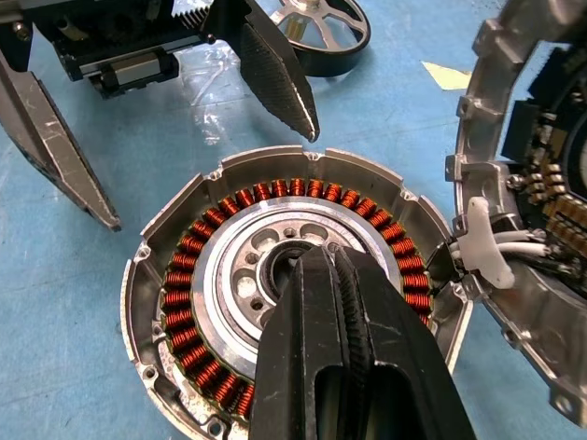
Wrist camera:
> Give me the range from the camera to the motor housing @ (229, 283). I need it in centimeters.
About 10.7 centimeters.
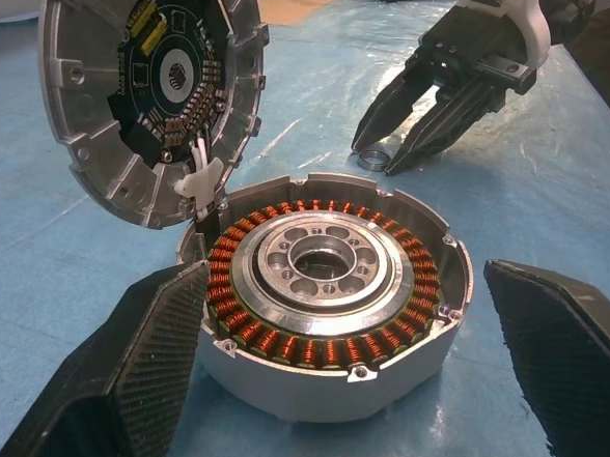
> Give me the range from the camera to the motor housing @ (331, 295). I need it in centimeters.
About 12.2 centimeters.
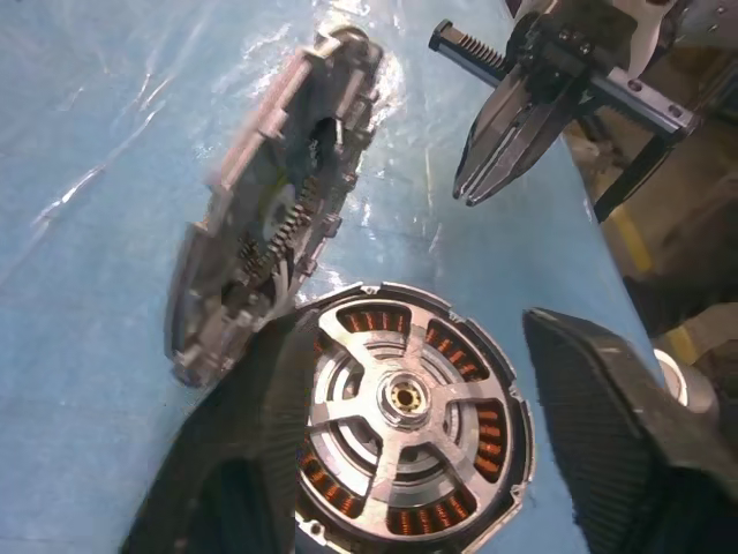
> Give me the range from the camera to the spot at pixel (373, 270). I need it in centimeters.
About 23.8 centimeters.
